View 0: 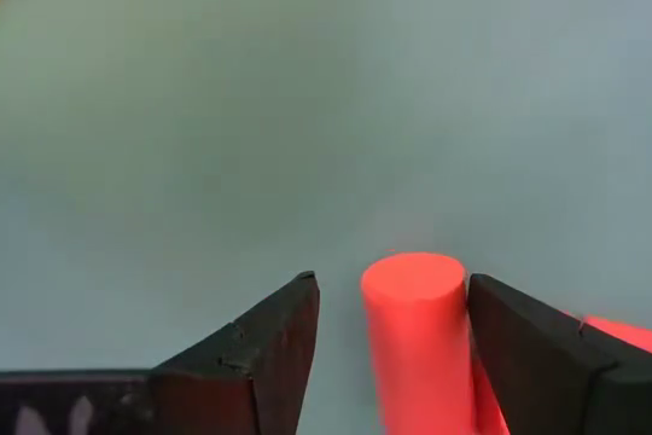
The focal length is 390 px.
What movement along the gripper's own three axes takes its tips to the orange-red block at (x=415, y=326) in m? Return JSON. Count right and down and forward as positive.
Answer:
{"right_m": 0.004, "down_m": 0.003, "forward_m": -0.013}
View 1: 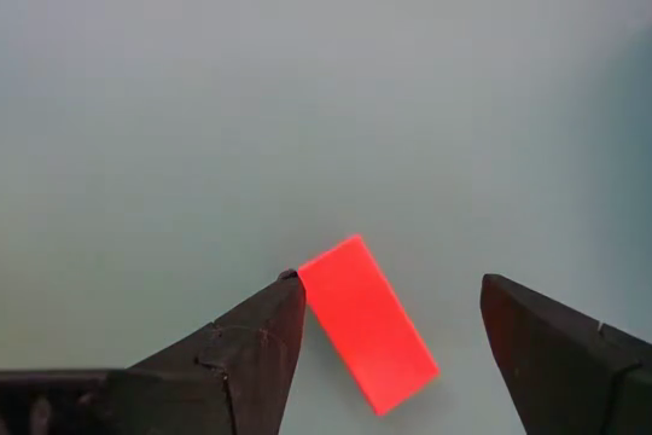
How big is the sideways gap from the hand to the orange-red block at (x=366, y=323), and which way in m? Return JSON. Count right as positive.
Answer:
{"right_m": -0.008}
